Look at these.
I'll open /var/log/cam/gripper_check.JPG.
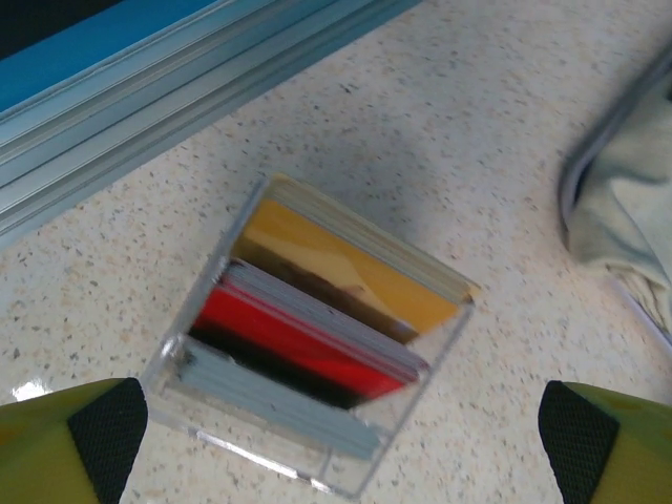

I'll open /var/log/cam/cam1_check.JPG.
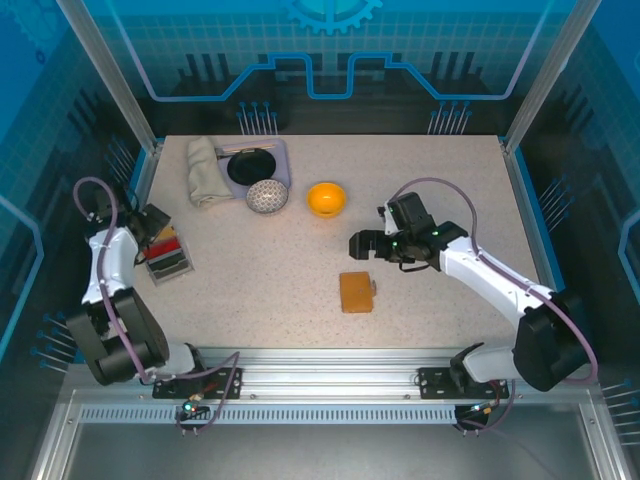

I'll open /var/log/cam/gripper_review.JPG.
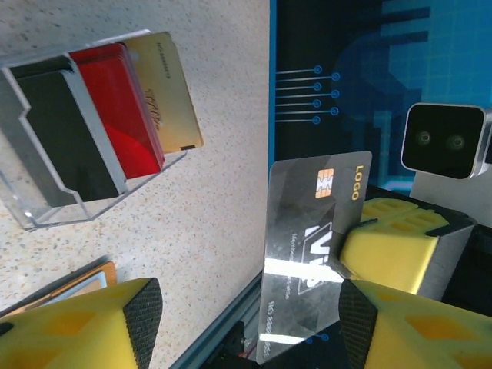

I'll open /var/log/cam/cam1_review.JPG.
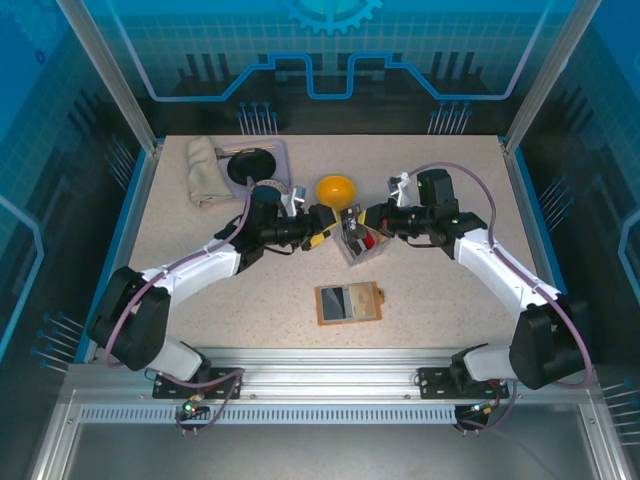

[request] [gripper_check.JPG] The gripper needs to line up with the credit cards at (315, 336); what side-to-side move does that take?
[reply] left: 0.4in
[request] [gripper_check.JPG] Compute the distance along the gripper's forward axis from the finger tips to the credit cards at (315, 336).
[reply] roughly 2.0in
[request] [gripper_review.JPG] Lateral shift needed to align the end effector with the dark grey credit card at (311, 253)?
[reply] right: 1.0in
